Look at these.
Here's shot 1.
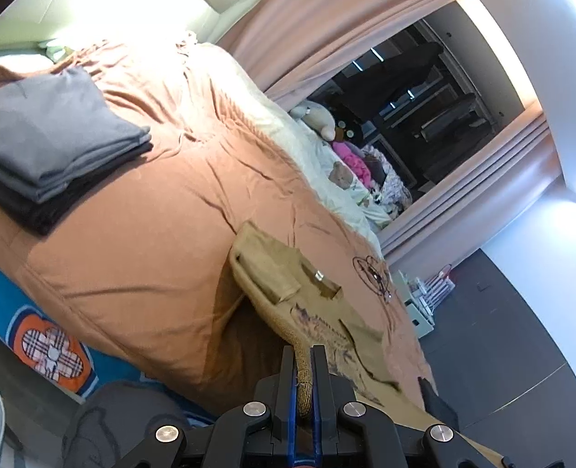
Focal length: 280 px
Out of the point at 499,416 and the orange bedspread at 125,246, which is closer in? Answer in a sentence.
Of the point at 499,416 and the orange bedspread at 125,246, the shallower in depth is the orange bedspread at 125,246.
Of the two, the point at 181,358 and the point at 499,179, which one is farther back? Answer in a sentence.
Between the point at 181,358 and the point at 499,179, the more distant from the lens is the point at 499,179.
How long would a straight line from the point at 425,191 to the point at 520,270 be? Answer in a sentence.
Measured point to point, the point at 425,191 and the point at 520,270 are 1187 mm apart.
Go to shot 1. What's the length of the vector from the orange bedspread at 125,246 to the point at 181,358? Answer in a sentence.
The direct distance between the orange bedspread at 125,246 and the point at 181,358 works out to 164 mm.
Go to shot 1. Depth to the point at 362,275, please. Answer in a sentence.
The point at 362,275 has a depth from the camera of 1130 mm.
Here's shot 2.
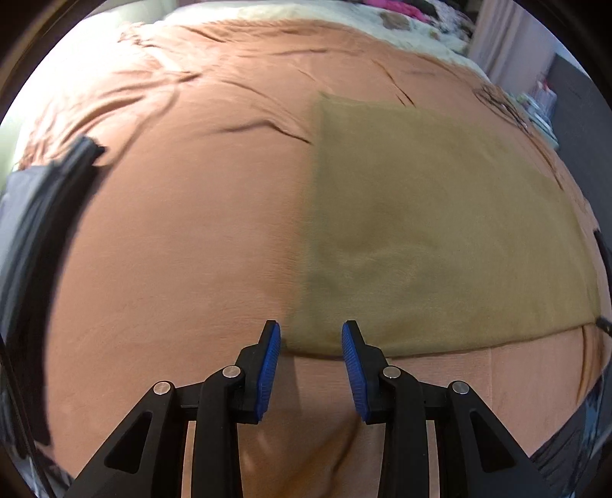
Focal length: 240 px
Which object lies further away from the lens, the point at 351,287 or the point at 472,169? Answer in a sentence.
Of the point at 351,287 and the point at 472,169, the one with the larger depth is the point at 472,169.
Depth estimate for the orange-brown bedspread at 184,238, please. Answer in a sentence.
In camera coordinates, the orange-brown bedspread at 184,238 has a depth of 155 mm.
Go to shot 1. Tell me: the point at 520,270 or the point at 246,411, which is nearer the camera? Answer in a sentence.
For the point at 520,270 versus the point at 246,411, closer to the camera is the point at 246,411.
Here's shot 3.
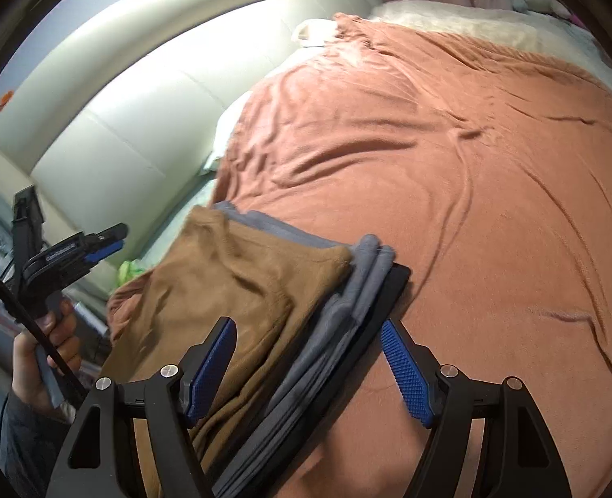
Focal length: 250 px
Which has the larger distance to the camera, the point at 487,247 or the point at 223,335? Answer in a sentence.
Of the pair the point at 487,247 and the point at 223,335, the one farther out is the point at 487,247.
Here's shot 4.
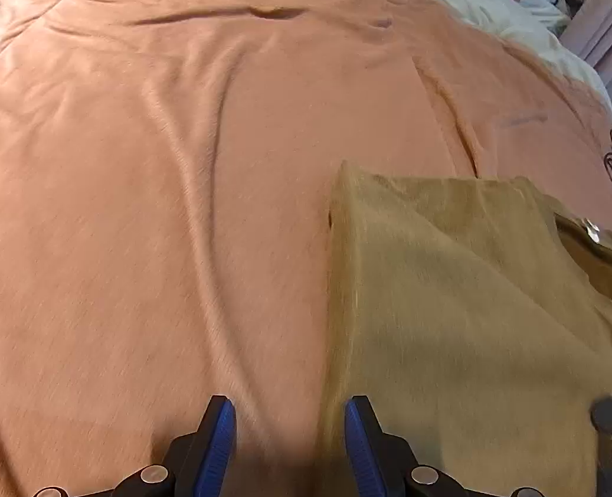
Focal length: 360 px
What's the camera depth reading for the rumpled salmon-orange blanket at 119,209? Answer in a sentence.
The range from the camera to the rumpled salmon-orange blanket at 119,209 is 141 mm.
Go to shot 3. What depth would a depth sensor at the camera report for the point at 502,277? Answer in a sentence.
The camera depth at the point at 502,277 is 159 mm.
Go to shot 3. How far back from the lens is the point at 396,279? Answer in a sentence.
The point at 396,279 is at a depth of 178 mm.
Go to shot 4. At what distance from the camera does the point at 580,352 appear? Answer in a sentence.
The point at 580,352 appears at a camera distance of 174 mm.
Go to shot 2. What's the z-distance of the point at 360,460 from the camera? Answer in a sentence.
The point at 360,460 has a depth from the camera of 98 mm.
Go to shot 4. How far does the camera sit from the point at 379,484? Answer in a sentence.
The range from the camera to the point at 379,484 is 68 mm.
